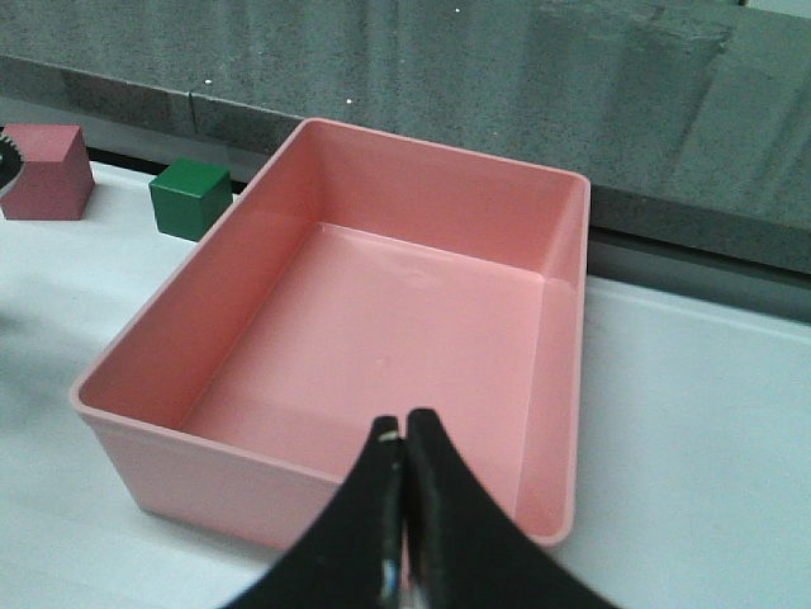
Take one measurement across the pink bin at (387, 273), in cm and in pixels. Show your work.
Physical span ≈ 25.1 cm
Edges: (128, 324), (579, 347)
Span in the image = sqrt((579 - 128)^2 + (347 - 324)^2) = 452 px
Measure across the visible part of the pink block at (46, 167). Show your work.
Physical span ≈ 8.1 cm
Edges: (46, 124), (46, 218)
Span in the image = 218 - 124 = 94 px
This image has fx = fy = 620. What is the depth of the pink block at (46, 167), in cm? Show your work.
Depth = focal length * physical span / span in the image = 620 * 8.1 / 94 = 53.4 cm
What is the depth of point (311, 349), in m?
0.462
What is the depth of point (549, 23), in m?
0.801
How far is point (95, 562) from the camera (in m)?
0.340
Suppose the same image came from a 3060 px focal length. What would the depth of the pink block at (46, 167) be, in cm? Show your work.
Depth = focal length * physical span / span in the image = 3060 * 8.1 / 94 = 263.7 cm
